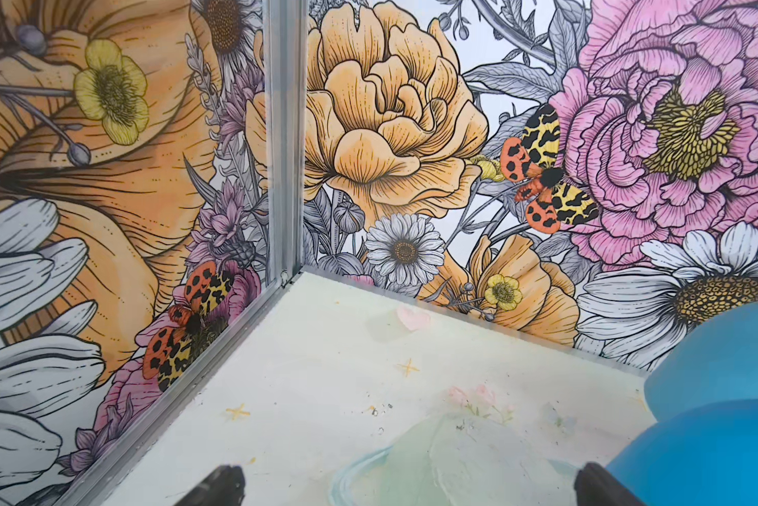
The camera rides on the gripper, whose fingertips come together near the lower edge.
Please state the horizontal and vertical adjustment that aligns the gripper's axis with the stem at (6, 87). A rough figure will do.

Left 9in; up 4in.

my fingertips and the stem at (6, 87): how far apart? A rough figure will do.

~12in.

